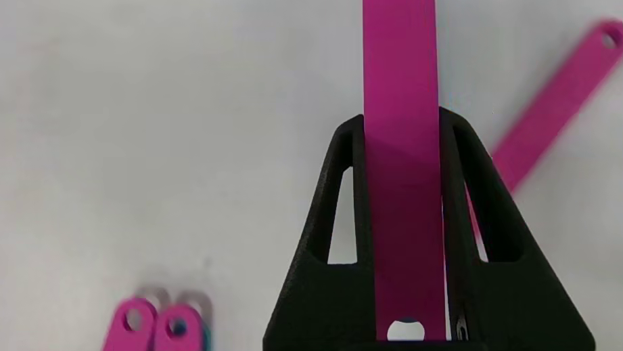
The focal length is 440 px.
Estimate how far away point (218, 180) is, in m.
0.204
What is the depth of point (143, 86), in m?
0.214
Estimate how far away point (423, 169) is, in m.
0.118
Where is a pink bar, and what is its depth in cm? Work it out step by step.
Location: (399, 99)
Opposite edges: (364, 120), (439, 117)
Span in the image = √((439 − 364)² + (120 − 117)²) = 75 px
Actual span ≈ 2.0 cm
Depth = focal length × actual span ÷ span in the image = 440 × 2.0 ÷ 75 = 11.7 cm
